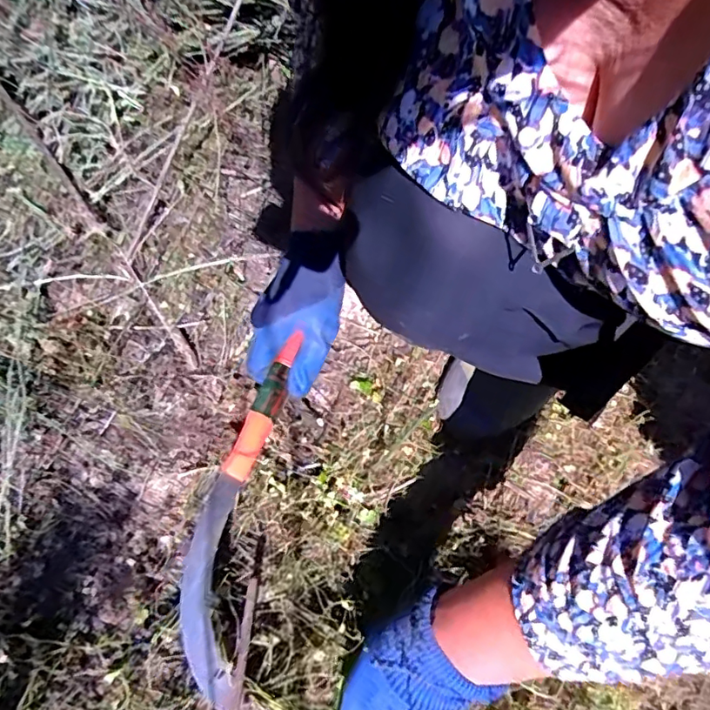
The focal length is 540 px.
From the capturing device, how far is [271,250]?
0.63 metres

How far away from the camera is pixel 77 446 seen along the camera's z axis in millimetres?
507

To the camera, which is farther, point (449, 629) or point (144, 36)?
point (144, 36)

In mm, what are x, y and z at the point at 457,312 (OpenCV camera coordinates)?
(57, -24, 301)

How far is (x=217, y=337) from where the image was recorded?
0.60 meters

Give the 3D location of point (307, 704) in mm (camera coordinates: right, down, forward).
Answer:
(-37, 270, 417)

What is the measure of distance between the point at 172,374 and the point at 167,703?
0.29 m

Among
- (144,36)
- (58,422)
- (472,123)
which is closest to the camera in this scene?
(472,123)

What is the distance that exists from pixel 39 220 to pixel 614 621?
62.2 cm

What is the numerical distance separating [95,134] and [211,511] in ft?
1.47

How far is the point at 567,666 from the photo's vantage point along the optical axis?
30.4 cm

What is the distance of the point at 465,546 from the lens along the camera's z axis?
54.3cm

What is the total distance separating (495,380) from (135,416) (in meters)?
0.37

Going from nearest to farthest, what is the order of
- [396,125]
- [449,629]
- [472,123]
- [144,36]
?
1. [472,123]
2. [396,125]
3. [449,629]
4. [144,36]

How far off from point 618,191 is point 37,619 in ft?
1.61

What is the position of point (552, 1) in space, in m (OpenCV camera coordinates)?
(0.073, -0.131, 0.200)

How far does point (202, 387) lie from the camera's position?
56.3 cm

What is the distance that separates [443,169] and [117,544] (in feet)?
1.36

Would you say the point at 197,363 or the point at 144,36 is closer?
the point at 197,363

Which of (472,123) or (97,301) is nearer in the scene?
(472,123)

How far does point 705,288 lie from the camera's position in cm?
19.2

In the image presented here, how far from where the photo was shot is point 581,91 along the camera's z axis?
0.728 feet

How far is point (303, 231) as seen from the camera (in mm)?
478
